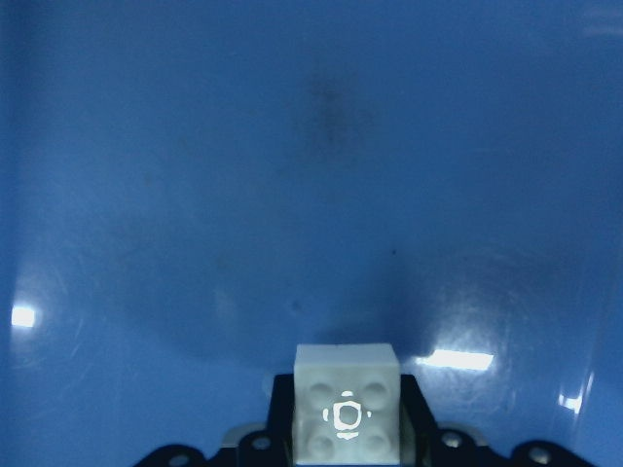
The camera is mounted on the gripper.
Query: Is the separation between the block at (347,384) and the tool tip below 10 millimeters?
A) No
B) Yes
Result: A) No
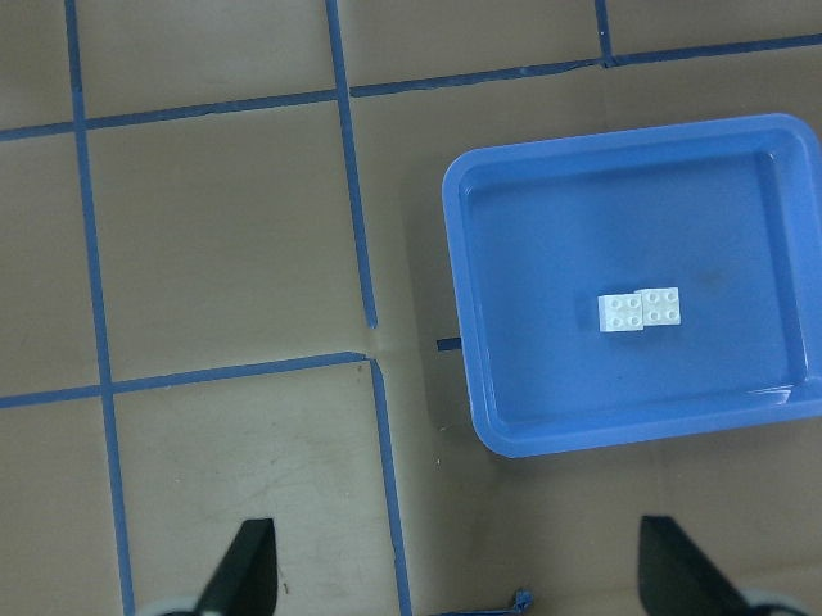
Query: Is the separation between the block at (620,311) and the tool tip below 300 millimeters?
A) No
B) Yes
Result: A) No
